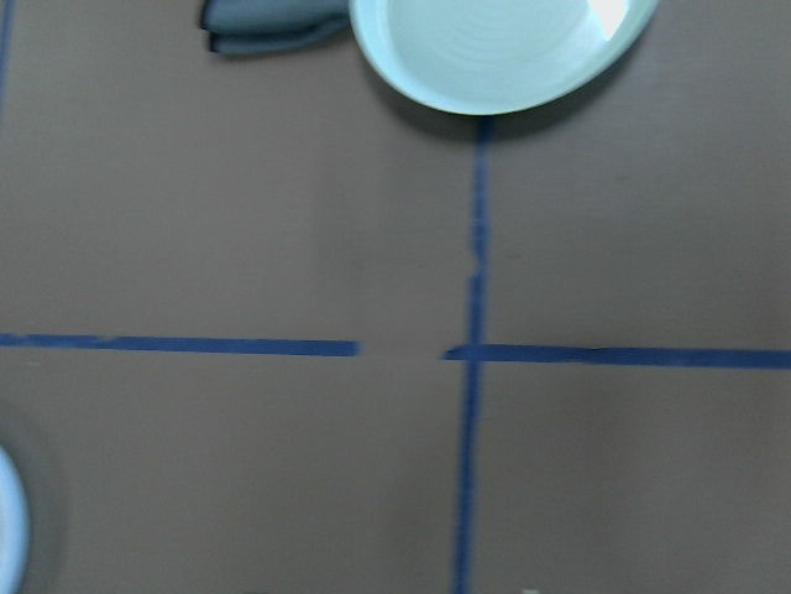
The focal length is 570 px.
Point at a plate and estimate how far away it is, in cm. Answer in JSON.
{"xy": [462, 56], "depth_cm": 35.5}
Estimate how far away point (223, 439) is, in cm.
35.8
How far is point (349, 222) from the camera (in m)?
0.358
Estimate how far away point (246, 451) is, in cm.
35.6
